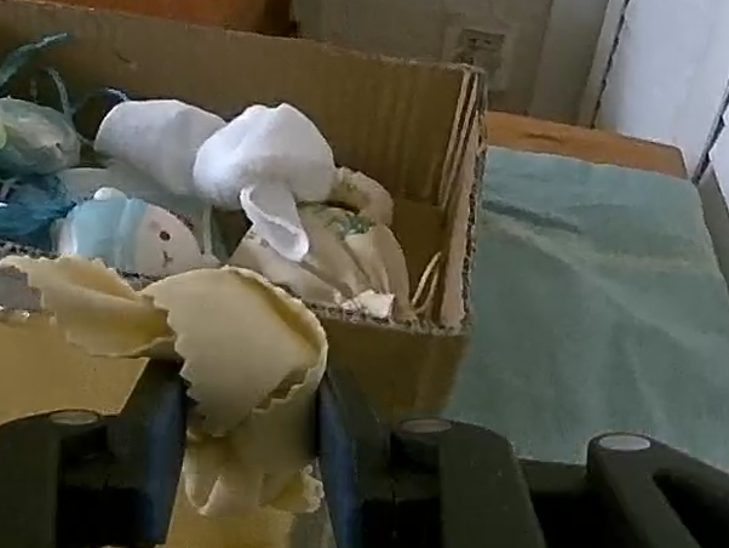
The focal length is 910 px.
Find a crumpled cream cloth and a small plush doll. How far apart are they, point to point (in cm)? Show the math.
Crumpled cream cloth: pixel (235, 325), depth ~ 13.4 cm
Small plush doll: pixel (138, 234), depth ~ 27.8 cm
Difference in the image plane ~ 3.3 cm
Depth difference = 27.8 - 13.4 = 14.4 cm
Straight-line distance = sqrt(difference in the image plane**2 + depth difference**2) = sqrt(3.3**2 + 14.4**2) = 14.8 cm
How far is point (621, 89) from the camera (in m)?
0.830
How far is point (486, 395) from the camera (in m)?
0.298
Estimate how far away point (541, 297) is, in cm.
33.9
